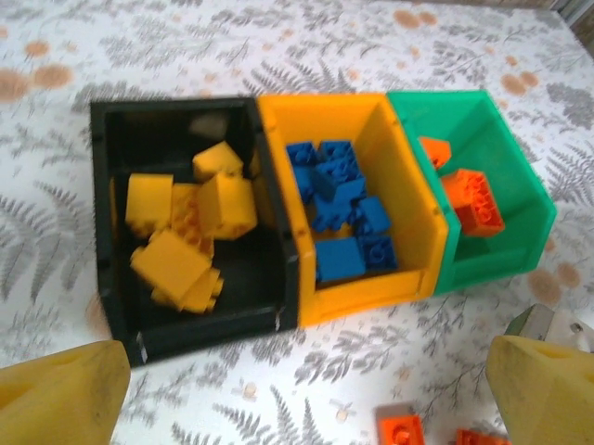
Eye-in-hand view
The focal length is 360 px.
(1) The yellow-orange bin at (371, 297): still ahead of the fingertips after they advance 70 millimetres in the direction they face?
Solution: Yes
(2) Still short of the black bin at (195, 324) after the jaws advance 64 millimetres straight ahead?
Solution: Yes
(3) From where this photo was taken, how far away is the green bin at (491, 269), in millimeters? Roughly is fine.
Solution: Approximately 322 millimetres
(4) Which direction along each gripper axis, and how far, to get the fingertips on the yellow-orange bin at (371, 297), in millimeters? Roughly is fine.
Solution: Right: 53 millimetres, down: 104 millimetres, forward: 160 millimetres
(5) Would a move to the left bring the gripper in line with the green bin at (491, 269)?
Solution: No
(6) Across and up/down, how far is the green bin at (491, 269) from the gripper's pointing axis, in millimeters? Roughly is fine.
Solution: Right: 169 millimetres, down: 106 millimetres
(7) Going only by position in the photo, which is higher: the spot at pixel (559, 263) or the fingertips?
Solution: The spot at pixel (559, 263)
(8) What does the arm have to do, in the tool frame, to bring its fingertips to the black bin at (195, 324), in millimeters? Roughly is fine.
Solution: Left: 71 millimetres, down: 92 millimetres, forward: 115 millimetres
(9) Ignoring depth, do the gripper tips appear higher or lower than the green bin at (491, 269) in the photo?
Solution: Lower
